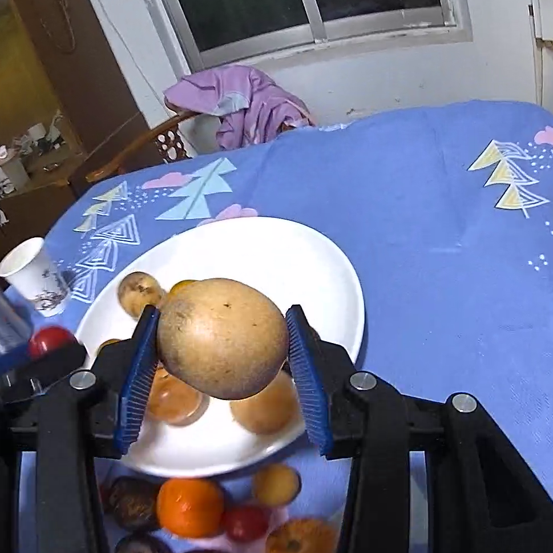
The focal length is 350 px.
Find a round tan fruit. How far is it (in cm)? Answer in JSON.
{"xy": [221, 334], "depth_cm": 10.2}
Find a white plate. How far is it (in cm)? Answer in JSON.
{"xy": [278, 257], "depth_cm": 32.4}
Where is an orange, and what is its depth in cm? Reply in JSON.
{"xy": [189, 507], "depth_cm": 15.1}
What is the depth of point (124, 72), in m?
1.357
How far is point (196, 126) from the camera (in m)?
1.394
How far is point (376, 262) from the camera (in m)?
0.297
